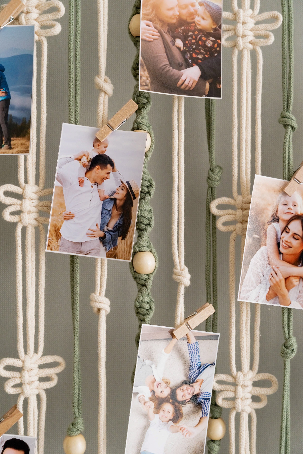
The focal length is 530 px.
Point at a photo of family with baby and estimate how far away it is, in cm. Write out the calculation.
Location: (97, 192)
Edge pixels: (87, 255), (98, 130)
Apparent span = √((98 - 87)² + (255 - 130)²) = 125 px
True span ≈ 14.8 cm
Depth = focal length · true span / apparent span = 530 · 14.8 / 125 = 62.8 cm
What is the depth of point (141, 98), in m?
0.648
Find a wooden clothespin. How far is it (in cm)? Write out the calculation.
Location: (194, 320)
Edge pixels: (175, 335), (212, 306)
Apparent span = √((212 - 175)² + (335 - 306)²) = 47 px
True span ≈ 5.7 cm
Depth = focal length · true span / apparent span = 530 · 5.7 / 47 = 64.3 cm
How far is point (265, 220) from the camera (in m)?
0.638
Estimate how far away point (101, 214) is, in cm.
62.7
